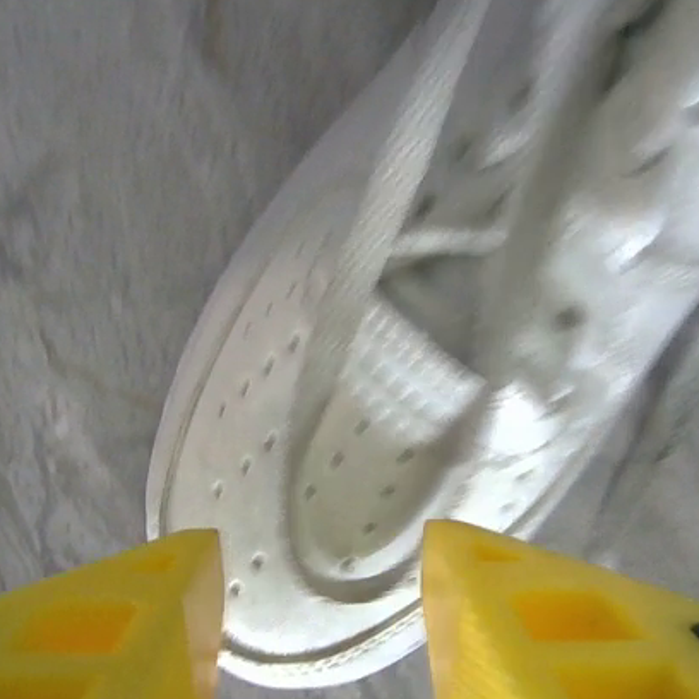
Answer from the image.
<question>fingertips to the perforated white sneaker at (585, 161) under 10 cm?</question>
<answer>yes</answer>
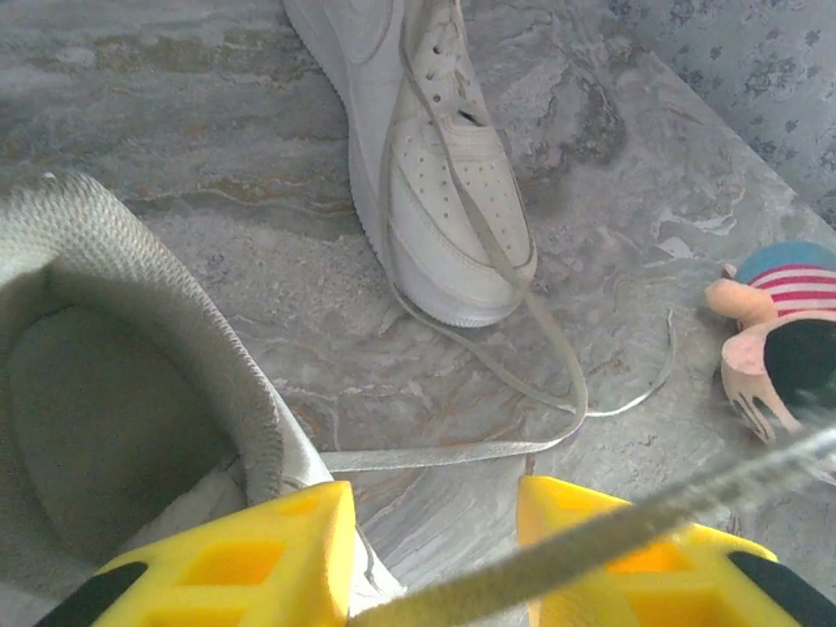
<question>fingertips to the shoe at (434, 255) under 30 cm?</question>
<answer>yes</answer>
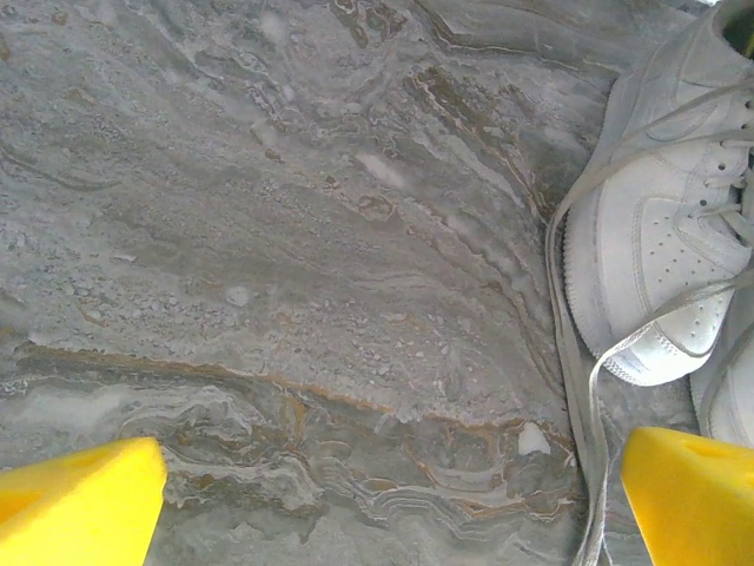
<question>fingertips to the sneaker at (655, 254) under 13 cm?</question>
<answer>no</answer>
